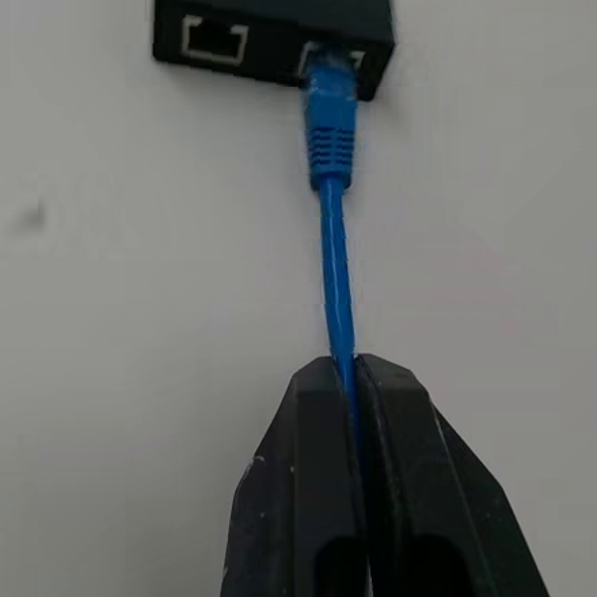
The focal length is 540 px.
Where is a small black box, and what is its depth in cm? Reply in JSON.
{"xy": [261, 40], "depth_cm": 12.4}
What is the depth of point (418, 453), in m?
0.07
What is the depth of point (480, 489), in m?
0.07
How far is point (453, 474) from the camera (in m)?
0.07
